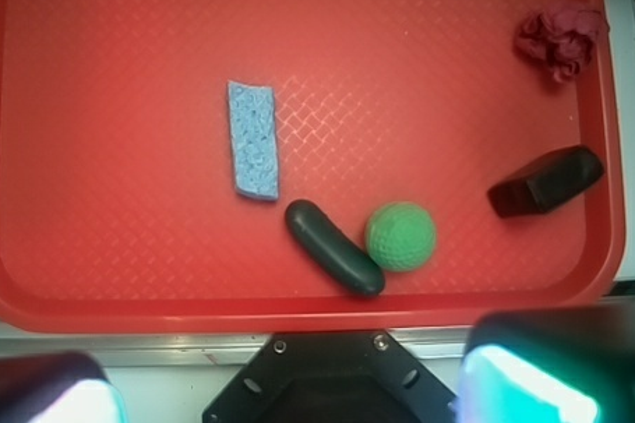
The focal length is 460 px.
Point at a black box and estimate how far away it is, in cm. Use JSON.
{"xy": [546, 180], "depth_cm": 25.4}
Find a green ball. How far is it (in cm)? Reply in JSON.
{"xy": [402, 238], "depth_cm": 25.8}
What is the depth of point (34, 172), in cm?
28.9
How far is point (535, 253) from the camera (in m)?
0.294
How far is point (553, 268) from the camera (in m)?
0.294
